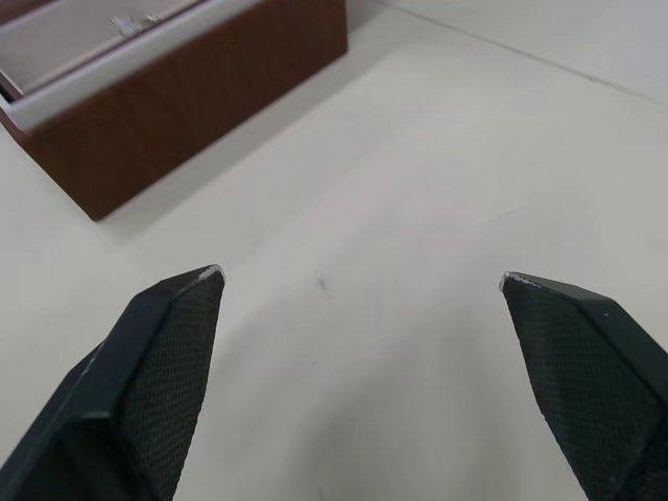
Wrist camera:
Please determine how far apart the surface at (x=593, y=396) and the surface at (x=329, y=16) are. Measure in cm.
approx 21.6 cm
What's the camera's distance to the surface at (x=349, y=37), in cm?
25.4 cm.
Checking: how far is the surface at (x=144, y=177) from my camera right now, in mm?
I'd estimate 194 mm.
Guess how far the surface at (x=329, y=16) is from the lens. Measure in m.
About 0.217 m from the camera.
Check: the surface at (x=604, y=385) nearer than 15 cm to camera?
Yes.
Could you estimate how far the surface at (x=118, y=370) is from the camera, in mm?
It's about 59 mm away.
